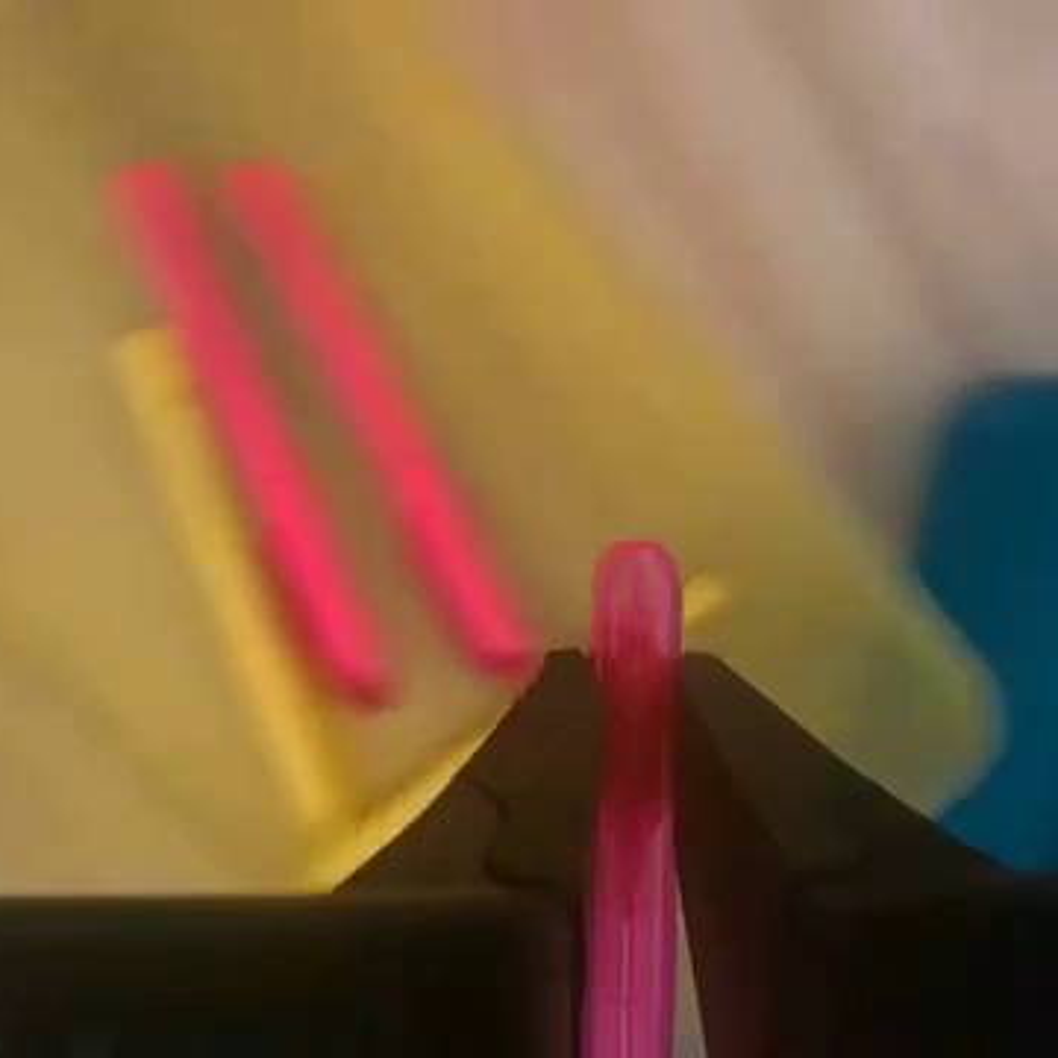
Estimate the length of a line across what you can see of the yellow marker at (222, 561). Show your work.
True size ≈ 13.5 cm
Opposite edges: (132, 335), (331, 835)
Apparent size = √((331 − 132)² + (835 − 335)²) = 538 px
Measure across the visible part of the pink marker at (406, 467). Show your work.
True size ≈ 13.8 cm
Opposite edges: (251, 166), (514, 675)
Apparent size = √((514 − 251)² + (675 − 166)²) = 573 px
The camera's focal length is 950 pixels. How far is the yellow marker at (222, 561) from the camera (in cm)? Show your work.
Depth = focal length × true size / apparent size = 950 × 13.5 / 538 = 23.8 cm
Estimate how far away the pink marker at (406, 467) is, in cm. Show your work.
Depth = focal length × true size / apparent size = 950 × 13.8 / 573 = 22.9 cm
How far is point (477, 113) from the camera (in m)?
0.215
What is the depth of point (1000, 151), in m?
0.226
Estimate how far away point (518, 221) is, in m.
0.221
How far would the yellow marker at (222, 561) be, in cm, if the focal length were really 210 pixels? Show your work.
Depth = focal length × true size / apparent size = 210 × 13.5 / 538 = 5.3 cm
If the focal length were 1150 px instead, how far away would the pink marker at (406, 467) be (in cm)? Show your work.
Depth = focal length × true size / apparent size = 1150 × 13.8 / 573 = 27.7 cm
